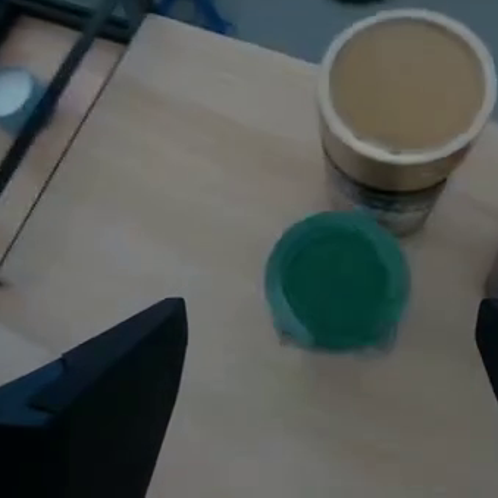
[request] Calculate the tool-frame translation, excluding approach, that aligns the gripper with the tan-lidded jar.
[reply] Correction is 0.030 meters to the right and 0.047 meters up.
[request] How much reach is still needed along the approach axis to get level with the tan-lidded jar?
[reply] Estimated 0.070 meters.
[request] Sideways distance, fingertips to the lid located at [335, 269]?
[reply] 0.005 meters to the right or so.
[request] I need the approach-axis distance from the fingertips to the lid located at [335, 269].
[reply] Still 0.038 meters.
